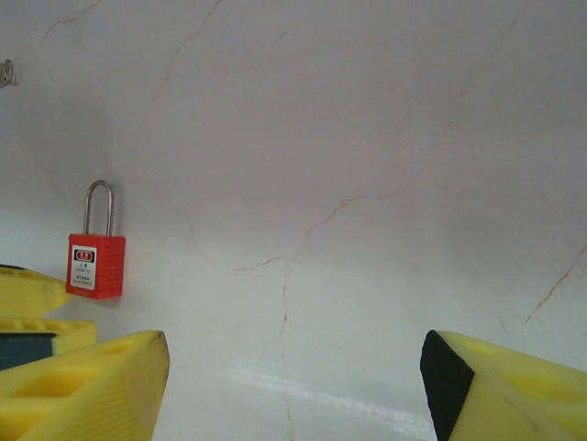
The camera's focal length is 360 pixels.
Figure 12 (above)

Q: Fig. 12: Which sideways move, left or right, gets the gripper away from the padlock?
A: Right
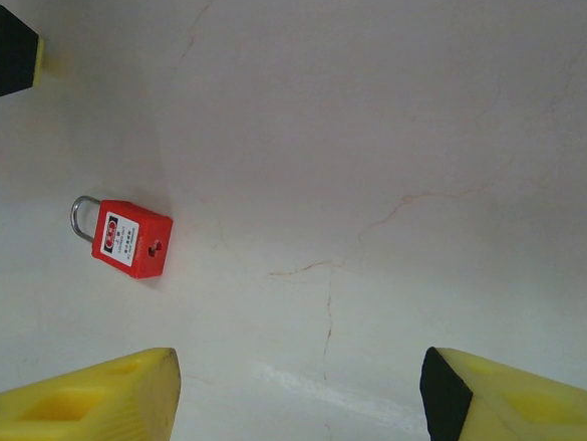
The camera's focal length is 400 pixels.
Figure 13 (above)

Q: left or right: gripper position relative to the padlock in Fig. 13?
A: Right
